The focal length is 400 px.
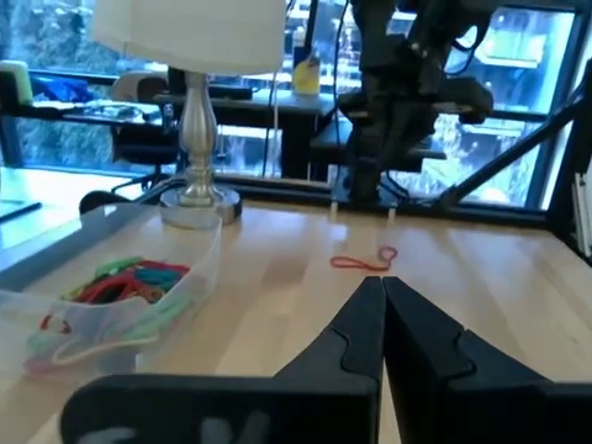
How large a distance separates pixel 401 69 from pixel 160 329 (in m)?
0.357

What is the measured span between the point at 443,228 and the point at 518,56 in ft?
8.487

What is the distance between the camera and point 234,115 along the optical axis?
1.266m

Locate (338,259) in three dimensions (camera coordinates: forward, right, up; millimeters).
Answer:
(551, 60, -52)

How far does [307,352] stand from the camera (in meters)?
0.065

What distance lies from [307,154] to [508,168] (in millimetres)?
646

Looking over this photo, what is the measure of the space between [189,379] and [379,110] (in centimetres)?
46.7

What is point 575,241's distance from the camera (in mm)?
638

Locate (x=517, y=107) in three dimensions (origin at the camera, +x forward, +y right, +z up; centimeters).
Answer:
(272.4, 158.6, 81.9)

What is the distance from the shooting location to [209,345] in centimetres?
37.1

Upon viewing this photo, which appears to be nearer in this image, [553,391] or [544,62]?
[553,391]

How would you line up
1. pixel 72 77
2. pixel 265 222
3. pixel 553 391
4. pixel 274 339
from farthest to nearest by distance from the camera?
1. pixel 72 77
2. pixel 265 222
3. pixel 274 339
4. pixel 553 391

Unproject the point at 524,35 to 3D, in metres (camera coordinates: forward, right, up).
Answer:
(2.565, 1.547, 1.266)

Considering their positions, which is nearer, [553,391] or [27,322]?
[553,391]

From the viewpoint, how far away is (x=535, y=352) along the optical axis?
1.221ft

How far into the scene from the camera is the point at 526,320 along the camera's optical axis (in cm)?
42.4

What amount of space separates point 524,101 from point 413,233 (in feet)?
8.696

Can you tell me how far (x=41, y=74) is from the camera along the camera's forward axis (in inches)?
115.71

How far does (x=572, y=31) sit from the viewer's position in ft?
8.235

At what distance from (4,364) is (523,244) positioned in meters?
0.684

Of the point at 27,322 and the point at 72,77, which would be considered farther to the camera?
the point at 72,77

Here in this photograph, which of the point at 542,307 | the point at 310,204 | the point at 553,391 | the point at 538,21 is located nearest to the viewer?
the point at 553,391

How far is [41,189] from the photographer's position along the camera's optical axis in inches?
137.18
